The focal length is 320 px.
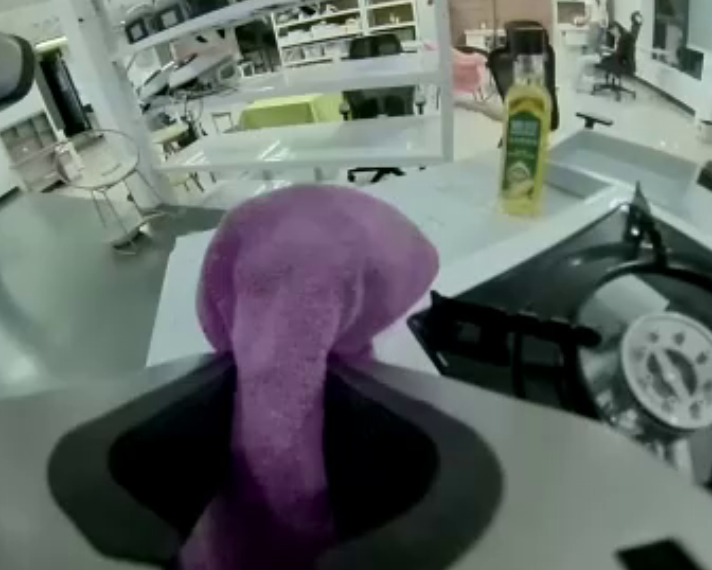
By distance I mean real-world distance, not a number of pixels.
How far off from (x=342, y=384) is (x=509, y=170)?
0.34 meters

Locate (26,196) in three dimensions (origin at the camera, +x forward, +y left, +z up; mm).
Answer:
(2970, 4690, 1003)

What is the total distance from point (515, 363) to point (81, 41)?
2.40m

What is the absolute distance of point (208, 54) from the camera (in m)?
1.36

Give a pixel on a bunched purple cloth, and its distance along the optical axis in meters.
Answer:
(304, 289), 0.099 meters

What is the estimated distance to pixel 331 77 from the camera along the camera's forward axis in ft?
4.06

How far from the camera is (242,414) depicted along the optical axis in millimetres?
97

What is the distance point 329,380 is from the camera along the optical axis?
0.319 feet

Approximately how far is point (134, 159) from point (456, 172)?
1987mm

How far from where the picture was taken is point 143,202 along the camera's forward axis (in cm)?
194.8

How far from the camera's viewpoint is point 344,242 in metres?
0.11

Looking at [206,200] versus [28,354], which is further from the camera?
[206,200]

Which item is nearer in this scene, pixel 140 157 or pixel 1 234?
pixel 140 157

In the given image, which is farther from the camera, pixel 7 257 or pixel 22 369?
pixel 7 257

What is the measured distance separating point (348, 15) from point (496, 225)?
6.72m

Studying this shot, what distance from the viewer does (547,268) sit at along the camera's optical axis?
198mm

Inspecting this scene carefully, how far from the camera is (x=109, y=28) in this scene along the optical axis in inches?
46.34

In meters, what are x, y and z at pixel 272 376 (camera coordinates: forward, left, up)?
(0.095, 0.024, -0.028)
